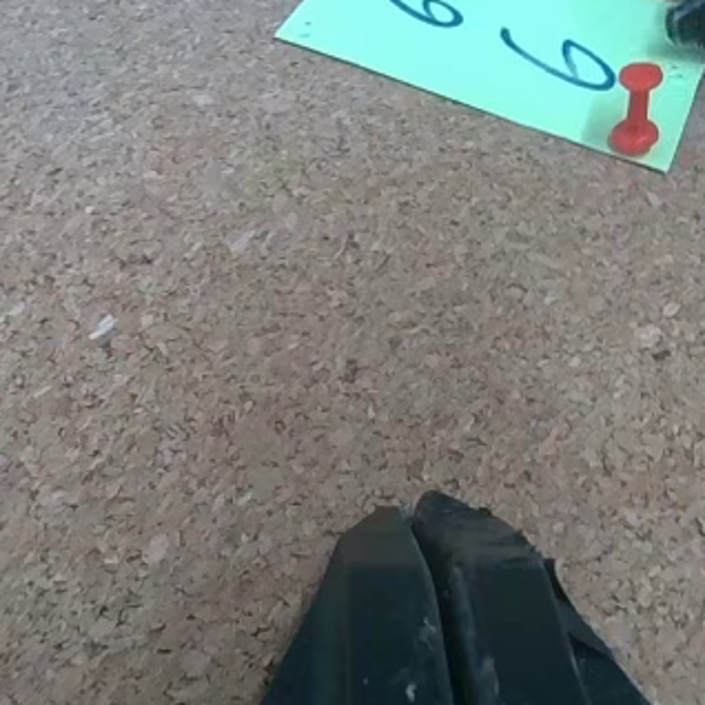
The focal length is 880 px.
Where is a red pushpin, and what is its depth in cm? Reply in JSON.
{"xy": [635, 138], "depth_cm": 14.8}
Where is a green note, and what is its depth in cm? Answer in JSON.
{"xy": [495, 32], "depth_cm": 16.7}
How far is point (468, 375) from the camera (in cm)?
12.1
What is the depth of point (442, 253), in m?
0.134
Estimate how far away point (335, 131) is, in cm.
14.8
